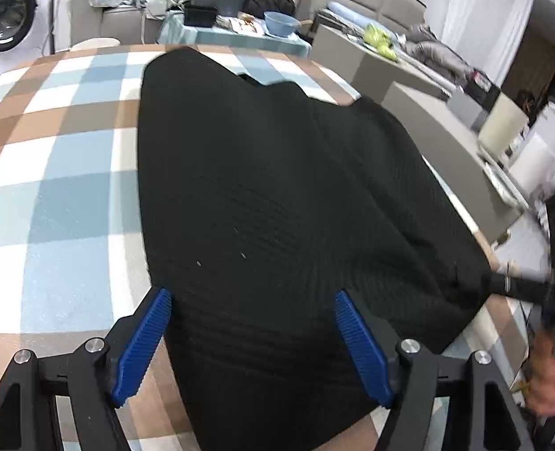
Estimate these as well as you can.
Query: Depth estimate for pixel (449, 73), please. Answer in meters. A rough figure will do. Leave out the unit.
Result: 2.01
Query: Please tell me the depth of the blue bowl seen at (280, 21) as seen from the camera. Answer in meters. A rough figure will do. Leave out the unit.
Result: 1.18
Query: What's the 3D distance the blue bowl seen at (280, 21) to pixel (60, 226)? Answer in meters. A rough figure will do. Leave out the unit.
Result: 1.52
Query: Given the checked table seen at (38, 205) and pixel (296, 70), return the one closer to the camera.
Result: checked table seen at (38, 205)
Query: Tell me if pixel (104, 26) is beyond 3 m from the camera.
Result: no
Query: ok so pixel (60, 226) and pixel (253, 37), which one is further away from the camera in this shot
Result: pixel (253, 37)
